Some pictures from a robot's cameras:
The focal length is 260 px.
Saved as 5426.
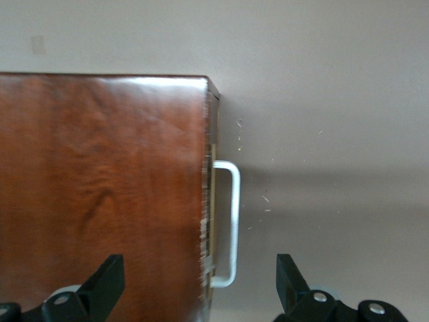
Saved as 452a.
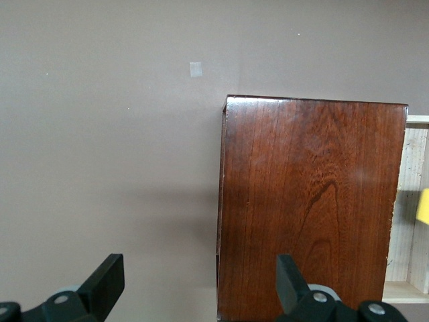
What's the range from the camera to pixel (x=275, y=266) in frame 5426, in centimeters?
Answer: Around 49.5 centimetres.
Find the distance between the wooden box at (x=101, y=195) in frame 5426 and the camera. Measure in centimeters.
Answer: Around 26.7 centimetres.
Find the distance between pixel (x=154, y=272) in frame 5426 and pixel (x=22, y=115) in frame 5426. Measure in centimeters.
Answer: Around 20.9 centimetres.
